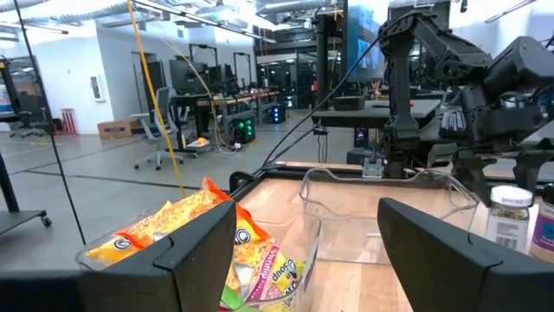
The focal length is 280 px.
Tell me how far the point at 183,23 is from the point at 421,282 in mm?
6237

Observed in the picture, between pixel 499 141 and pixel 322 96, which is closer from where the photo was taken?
pixel 499 141

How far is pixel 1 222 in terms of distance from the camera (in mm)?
2178

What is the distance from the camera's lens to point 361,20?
1080 millimetres

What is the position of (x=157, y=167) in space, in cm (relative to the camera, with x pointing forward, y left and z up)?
(367.2, 160.6, -11.4)

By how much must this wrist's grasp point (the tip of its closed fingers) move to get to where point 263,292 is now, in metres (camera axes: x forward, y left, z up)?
(0.165, 0.026, -0.112)

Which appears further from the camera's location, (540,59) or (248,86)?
(248,86)

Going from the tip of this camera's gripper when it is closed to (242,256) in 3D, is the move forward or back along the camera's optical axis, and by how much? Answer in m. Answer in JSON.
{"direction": "forward", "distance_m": 0.194}

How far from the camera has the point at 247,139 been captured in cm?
470.5

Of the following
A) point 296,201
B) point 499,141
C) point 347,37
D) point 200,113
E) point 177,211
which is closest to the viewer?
point 177,211

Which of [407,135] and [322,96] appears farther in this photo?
[322,96]

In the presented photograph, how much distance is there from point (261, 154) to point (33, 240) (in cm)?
255.5

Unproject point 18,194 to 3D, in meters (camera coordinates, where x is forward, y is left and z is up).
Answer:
(3.031, 2.850, -0.388)

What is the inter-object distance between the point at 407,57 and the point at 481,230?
405 mm

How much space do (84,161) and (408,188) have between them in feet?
15.728

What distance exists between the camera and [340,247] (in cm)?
47.4

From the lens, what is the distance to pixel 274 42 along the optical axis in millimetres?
5437

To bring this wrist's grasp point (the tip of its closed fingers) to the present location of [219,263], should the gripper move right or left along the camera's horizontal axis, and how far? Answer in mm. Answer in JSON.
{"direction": "left", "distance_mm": 29}

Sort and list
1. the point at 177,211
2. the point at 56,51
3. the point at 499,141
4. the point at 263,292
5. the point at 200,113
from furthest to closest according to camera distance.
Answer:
the point at 56,51, the point at 200,113, the point at 499,141, the point at 177,211, the point at 263,292

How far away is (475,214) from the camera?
1.855ft

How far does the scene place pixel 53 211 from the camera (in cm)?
257.9

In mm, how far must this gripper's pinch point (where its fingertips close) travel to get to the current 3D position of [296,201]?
557

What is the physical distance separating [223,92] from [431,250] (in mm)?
4804

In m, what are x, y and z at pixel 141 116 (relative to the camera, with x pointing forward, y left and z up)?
(3.496, 1.727, 0.531)

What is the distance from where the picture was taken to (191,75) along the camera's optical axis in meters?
4.356

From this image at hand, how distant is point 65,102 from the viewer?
18.355ft

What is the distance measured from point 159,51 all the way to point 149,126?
2.691 m
